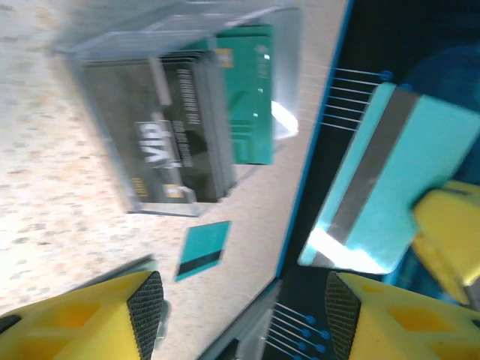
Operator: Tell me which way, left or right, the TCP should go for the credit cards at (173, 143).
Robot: Left
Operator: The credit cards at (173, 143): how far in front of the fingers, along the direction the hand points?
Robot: 7.4 cm
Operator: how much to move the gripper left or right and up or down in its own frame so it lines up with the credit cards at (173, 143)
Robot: 3.7 cm to the left / 2.1 cm up
